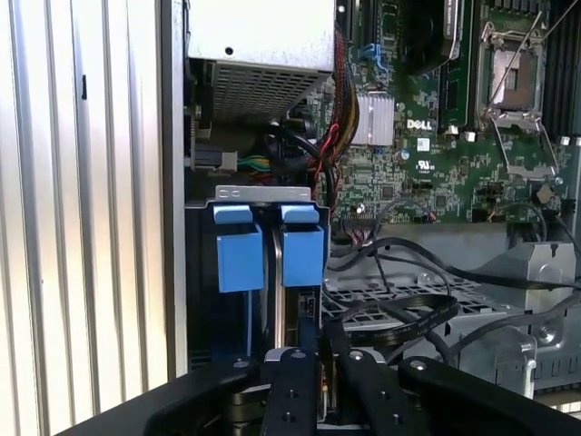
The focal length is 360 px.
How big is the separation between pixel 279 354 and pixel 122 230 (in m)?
0.235

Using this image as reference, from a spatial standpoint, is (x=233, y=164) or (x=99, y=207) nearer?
(x=233, y=164)

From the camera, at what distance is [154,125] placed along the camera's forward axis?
0.986ft

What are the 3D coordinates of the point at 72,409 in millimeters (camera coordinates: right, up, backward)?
(-183, -157, -298)

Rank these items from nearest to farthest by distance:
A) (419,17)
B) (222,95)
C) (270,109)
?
(222,95), (270,109), (419,17)

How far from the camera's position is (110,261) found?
0.300m

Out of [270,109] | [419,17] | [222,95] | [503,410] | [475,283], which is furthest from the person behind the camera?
[475,283]

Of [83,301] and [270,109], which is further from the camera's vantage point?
[83,301]

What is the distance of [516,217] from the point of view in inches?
14.54

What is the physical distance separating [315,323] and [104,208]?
21.1cm

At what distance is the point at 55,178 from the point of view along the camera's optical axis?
0.284 m

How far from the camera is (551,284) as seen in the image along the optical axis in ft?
0.899

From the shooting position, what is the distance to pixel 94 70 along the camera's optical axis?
0.933 feet

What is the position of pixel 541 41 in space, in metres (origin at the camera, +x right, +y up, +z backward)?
(0.252, 0.182, -0.356)

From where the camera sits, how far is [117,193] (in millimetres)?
297

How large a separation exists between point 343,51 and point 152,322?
0.868 ft

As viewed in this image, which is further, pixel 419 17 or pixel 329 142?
pixel 419 17

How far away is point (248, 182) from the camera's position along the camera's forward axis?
241mm

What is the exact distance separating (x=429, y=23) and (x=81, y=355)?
0.385 m

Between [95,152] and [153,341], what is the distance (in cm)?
16.7

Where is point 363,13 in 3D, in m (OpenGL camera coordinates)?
(0.064, 0.180, -0.307)

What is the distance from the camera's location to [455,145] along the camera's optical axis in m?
0.341

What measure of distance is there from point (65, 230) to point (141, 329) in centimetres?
10.3
